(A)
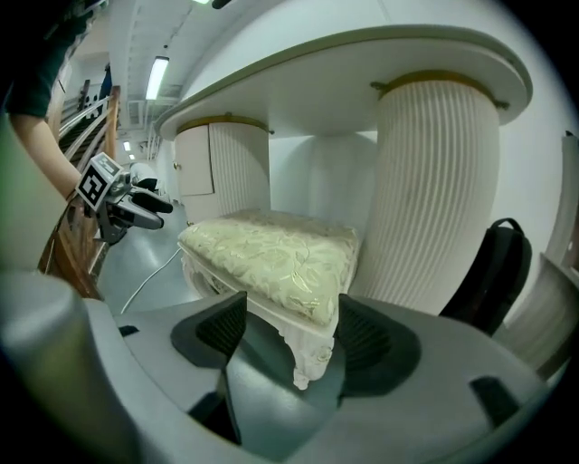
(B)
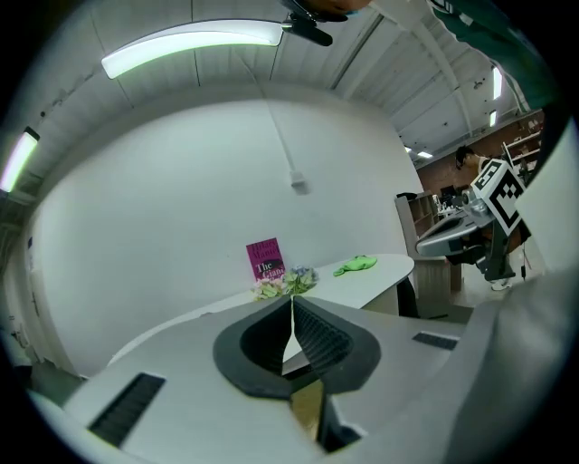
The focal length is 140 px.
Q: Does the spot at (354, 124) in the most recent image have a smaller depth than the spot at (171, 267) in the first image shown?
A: no
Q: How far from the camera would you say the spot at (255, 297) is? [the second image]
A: ~18.2 in
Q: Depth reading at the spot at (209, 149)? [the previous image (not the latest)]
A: ~14.2 in
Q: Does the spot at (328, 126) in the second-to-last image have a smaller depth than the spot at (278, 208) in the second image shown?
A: yes
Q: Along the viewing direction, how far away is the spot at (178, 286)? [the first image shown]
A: ~26.4 in
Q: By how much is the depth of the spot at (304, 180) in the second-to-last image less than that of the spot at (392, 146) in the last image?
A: 20.8 in
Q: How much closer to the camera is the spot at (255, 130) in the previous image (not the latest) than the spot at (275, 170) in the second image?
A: 15.4 in
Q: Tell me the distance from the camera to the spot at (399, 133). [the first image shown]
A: ~6.9 in
